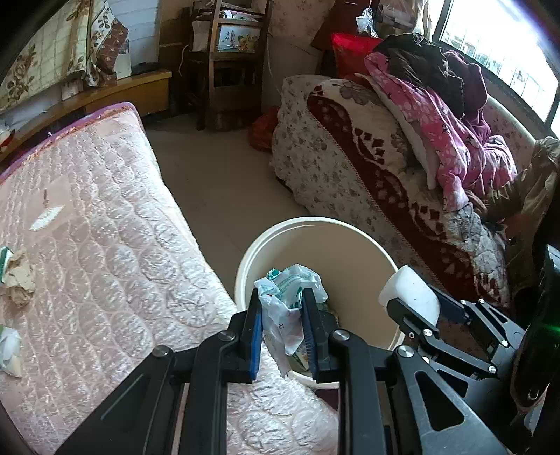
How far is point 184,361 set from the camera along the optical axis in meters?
0.065

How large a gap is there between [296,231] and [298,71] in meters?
1.343

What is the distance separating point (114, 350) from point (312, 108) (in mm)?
675

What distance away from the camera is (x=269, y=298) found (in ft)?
0.341

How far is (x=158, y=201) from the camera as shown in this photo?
0.211 metres

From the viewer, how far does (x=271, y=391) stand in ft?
0.417

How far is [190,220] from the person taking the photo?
76.9cm

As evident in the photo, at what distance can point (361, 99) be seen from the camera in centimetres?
48.1

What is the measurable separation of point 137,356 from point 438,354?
21.0 cm

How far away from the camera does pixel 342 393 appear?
52 mm

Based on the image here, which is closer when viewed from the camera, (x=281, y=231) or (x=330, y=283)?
(x=281, y=231)

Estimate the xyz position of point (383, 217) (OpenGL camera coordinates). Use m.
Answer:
(0.280, 0.063, -0.533)

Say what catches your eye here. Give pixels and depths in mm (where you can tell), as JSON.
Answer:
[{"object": "cream round bin", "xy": [354, 245], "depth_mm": 369}, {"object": "pink quilted bed", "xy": [105, 245], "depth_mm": 163}, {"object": "crumpled white-and-green plastic bag", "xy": [291, 284], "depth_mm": 119}, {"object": "brown crumpled paper", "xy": [19, 277]}, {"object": "wooden shelf", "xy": [231, 53]}, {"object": "white-green wad", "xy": [9, 350]}]

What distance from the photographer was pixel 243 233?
0.777 metres

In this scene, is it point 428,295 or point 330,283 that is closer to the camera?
point 428,295

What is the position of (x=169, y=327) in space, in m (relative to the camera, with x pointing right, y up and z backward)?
(-0.084, -0.067, -0.139)

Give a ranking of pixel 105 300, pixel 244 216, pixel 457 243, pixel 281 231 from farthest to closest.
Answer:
1. pixel 244 216
2. pixel 457 243
3. pixel 281 231
4. pixel 105 300

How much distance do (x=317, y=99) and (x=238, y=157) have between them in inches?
23.99
